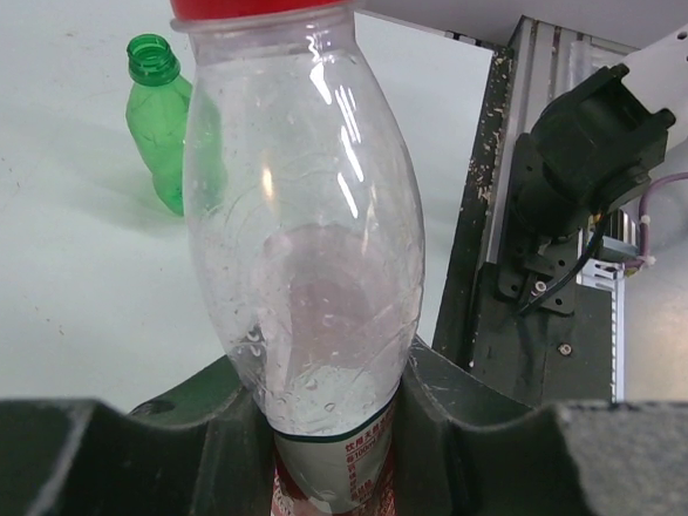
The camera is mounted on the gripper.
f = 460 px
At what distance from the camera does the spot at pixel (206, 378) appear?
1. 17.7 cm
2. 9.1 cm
2.

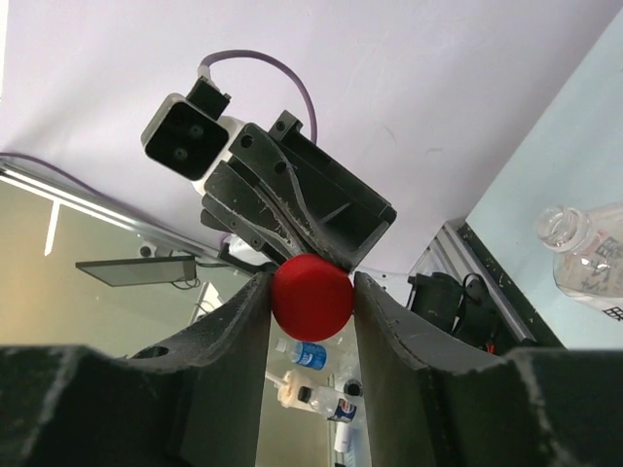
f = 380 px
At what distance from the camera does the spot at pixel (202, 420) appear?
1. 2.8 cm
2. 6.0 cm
2.

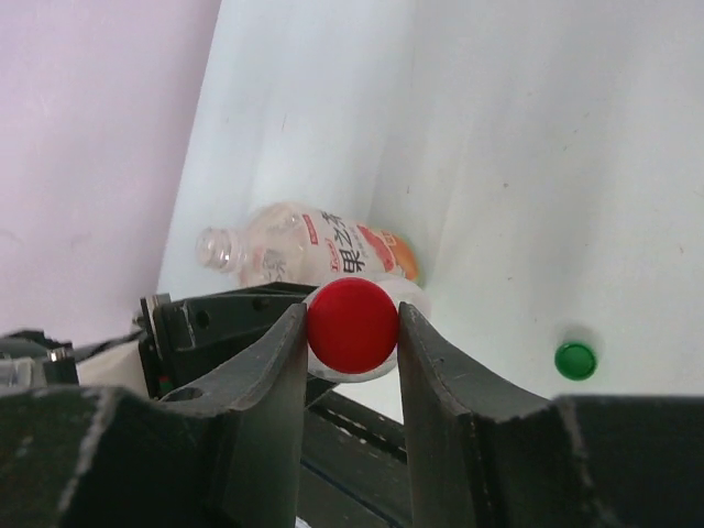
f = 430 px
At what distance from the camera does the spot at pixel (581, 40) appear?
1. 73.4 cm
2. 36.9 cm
2.

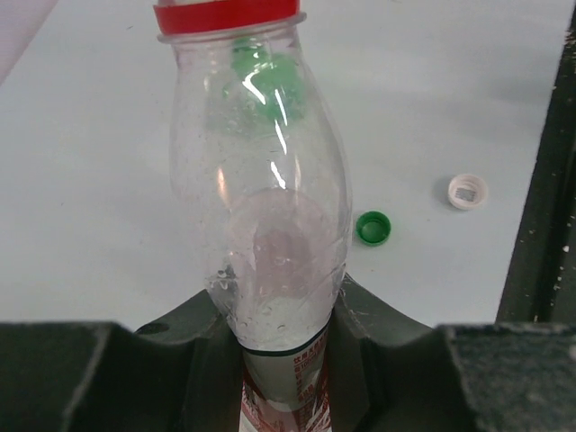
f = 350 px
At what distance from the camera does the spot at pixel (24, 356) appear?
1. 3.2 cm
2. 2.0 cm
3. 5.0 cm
1.

